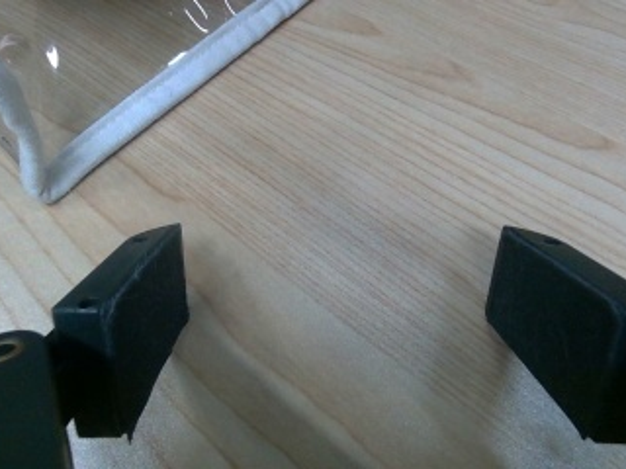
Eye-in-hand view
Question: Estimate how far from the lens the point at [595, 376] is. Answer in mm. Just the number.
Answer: 65

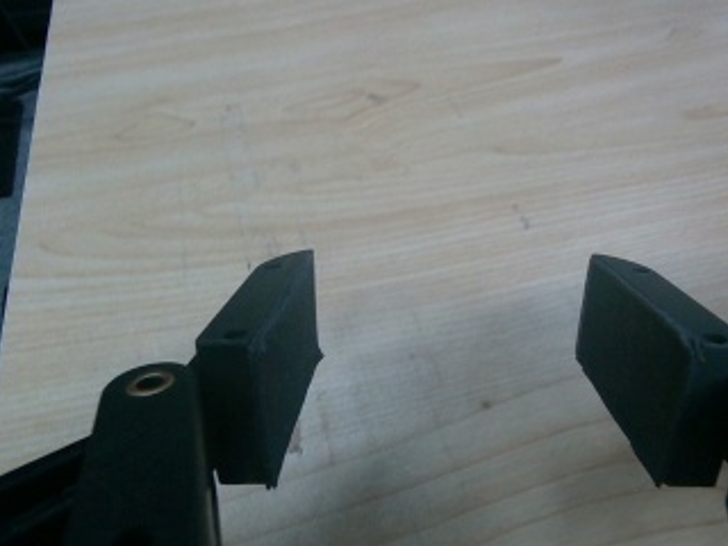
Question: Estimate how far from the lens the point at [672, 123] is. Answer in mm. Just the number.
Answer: 205

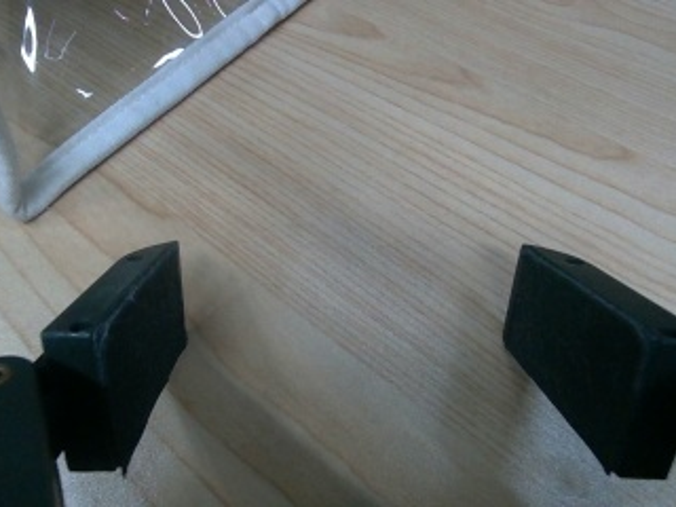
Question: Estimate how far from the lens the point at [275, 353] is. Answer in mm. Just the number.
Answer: 101

